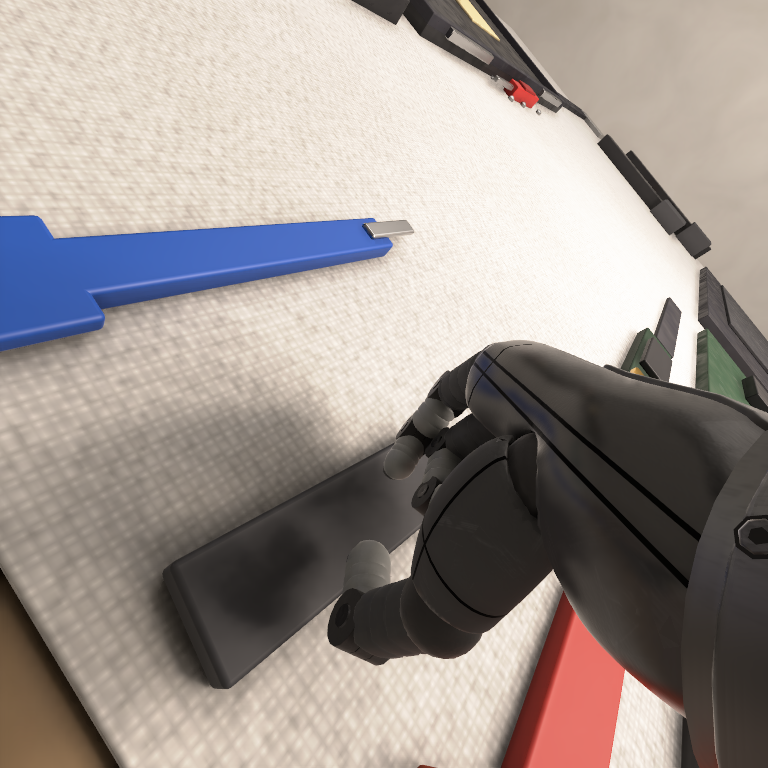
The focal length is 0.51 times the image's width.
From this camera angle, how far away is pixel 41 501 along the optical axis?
113mm

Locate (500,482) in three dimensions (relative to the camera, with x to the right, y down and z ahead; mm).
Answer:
(21, 18, 74)

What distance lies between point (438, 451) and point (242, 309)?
108 millimetres

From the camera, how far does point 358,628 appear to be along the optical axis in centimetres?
10.0

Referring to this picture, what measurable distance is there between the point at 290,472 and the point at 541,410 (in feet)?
0.36

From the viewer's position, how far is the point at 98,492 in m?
0.12

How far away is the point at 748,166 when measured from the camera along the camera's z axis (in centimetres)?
227.8

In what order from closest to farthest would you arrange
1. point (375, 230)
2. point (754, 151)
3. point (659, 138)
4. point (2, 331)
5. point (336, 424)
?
1. point (2, 331)
2. point (336, 424)
3. point (375, 230)
4. point (754, 151)
5. point (659, 138)

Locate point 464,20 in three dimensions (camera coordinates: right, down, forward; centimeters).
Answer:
(18.2, -82.1, 93.4)

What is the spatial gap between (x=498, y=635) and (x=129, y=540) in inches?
6.04

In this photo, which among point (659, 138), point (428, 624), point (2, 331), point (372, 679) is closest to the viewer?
point (428, 624)

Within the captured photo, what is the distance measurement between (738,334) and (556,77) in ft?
7.91

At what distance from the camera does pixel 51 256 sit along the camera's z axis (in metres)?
0.13

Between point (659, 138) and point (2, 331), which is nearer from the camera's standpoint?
point (2, 331)

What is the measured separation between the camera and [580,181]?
933mm

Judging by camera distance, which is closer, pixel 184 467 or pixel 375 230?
pixel 184 467

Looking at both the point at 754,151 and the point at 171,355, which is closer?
the point at 171,355

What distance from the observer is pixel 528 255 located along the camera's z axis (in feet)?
1.51

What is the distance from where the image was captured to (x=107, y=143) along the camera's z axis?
18.6 cm

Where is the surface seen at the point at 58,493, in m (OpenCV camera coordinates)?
(-0.091, 0.031, 0.116)

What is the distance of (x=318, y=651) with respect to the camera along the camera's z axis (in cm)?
13.6

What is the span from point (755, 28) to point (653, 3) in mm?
527

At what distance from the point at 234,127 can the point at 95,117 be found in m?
0.08
